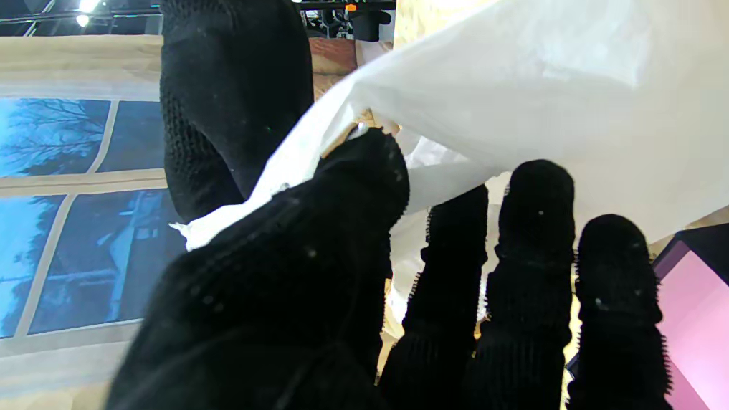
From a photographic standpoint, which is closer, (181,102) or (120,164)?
(181,102)

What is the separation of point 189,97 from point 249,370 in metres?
0.12

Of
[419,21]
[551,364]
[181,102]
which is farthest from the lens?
[419,21]

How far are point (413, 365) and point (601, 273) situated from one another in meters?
0.06

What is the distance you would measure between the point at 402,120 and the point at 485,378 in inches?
2.88

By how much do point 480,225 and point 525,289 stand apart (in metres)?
0.03

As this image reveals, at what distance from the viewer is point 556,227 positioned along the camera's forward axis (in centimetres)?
10.3

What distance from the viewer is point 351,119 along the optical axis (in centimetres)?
10.7

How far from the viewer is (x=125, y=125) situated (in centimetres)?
77.8

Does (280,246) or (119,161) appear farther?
(119,161)

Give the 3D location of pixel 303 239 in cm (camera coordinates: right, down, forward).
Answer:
(-1.0, 0.6, 6.8)

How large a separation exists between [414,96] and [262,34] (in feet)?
0.22

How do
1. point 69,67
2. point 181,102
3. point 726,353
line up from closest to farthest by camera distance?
point 181,102
point 726,353
point 69,67

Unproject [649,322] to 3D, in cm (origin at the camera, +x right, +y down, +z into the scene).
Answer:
(7.7, 3.2, 9.8)

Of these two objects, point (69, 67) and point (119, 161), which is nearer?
point (119, 161)

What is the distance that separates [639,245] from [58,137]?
891 mm

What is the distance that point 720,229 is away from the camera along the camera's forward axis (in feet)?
0.51

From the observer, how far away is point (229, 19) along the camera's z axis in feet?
0.46

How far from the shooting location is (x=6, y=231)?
56.7cm

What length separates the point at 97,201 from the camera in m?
0.62

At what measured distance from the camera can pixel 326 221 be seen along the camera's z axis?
7.2 centimetres

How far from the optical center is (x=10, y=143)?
2.344 feet

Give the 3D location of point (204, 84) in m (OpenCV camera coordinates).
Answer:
(-0.054, -0.041, 0.140)
